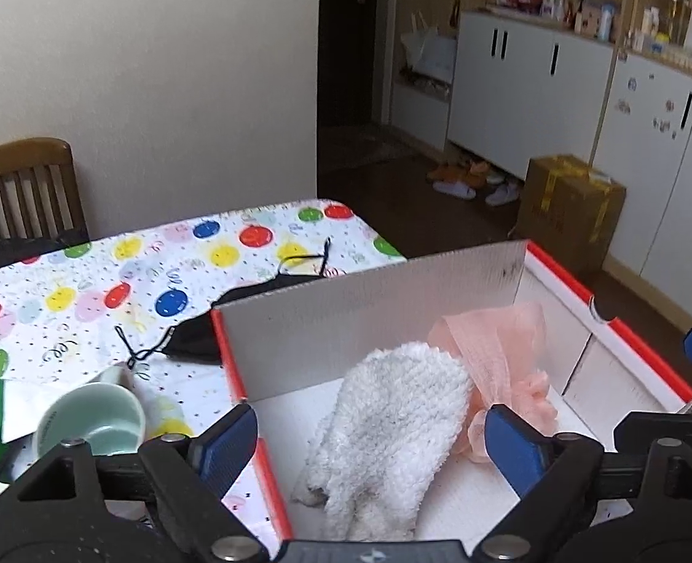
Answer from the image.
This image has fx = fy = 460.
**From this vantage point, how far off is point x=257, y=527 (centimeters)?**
27.6 cm

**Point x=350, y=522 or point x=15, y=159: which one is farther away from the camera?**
point x=15, y=159

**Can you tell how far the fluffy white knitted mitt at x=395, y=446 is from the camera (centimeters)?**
28.9 cm

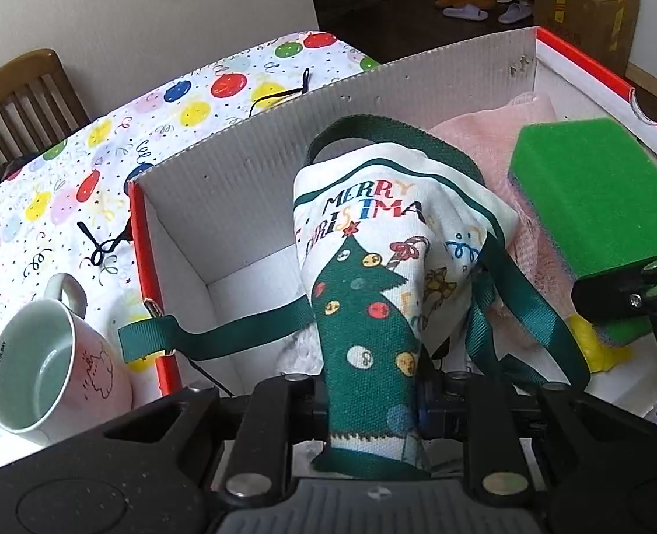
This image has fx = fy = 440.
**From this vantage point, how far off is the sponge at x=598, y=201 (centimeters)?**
15.1 cm

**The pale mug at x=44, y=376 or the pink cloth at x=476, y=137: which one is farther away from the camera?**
the pale mug

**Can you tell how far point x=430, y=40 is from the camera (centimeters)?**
176.4 cm

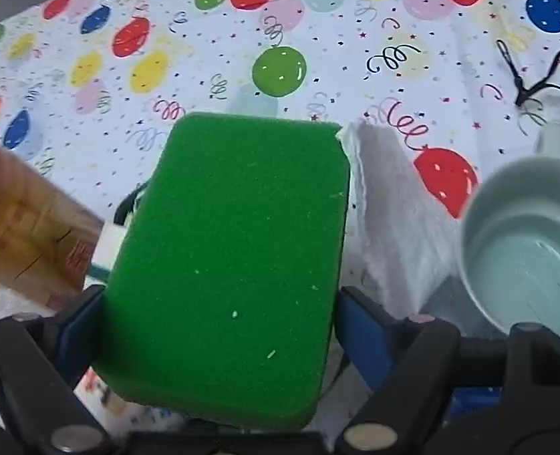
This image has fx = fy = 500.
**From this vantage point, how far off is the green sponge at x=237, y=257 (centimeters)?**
13.8 cm

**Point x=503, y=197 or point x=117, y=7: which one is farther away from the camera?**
point x=117, y=7

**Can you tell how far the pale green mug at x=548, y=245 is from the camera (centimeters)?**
24.3 cm

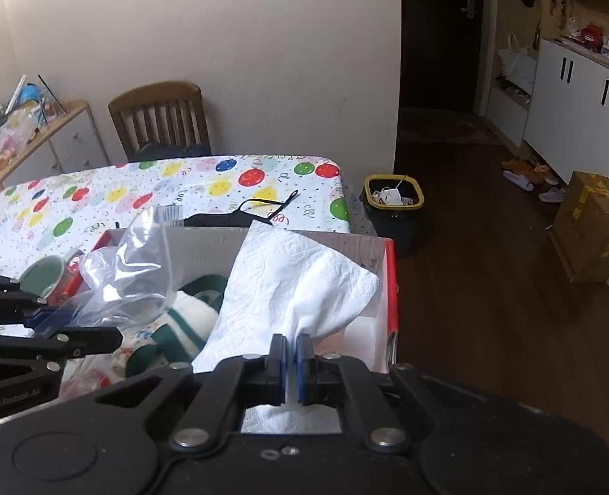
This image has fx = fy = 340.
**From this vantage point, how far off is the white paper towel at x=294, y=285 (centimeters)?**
17.2 cm

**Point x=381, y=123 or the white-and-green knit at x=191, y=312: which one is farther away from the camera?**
point x=381, y=123

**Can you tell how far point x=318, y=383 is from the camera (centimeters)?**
10.1 cm

